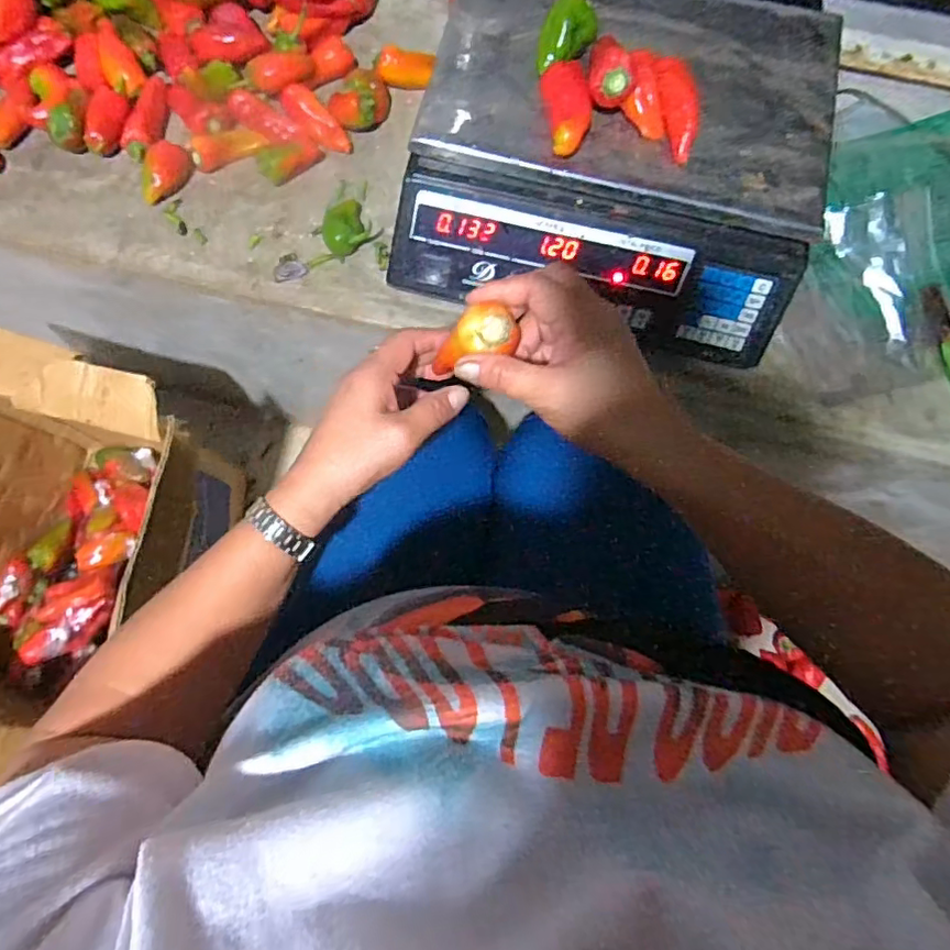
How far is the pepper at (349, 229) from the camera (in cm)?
58.9
